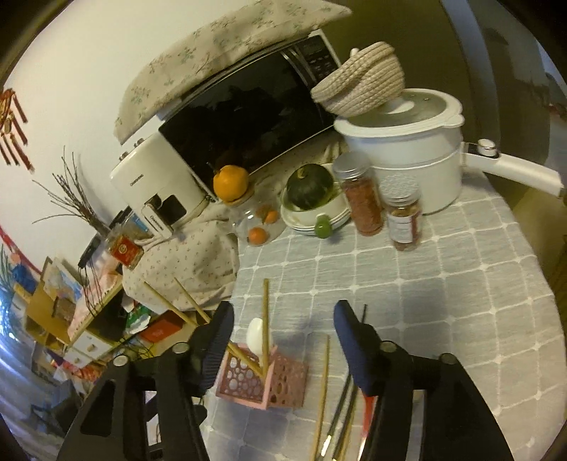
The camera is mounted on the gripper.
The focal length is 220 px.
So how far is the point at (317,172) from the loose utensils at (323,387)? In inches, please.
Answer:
Roughly 14.6 inches in a straight line.
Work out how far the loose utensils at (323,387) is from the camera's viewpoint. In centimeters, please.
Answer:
Maybe 25.4 centimeters.
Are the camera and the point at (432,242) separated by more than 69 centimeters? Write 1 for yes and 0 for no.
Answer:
0
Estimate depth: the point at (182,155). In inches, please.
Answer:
17.2 inches from the camera.
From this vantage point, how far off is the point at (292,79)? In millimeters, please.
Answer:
It's roughly 386 millimeters from the lens.
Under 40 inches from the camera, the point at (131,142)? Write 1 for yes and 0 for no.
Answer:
1
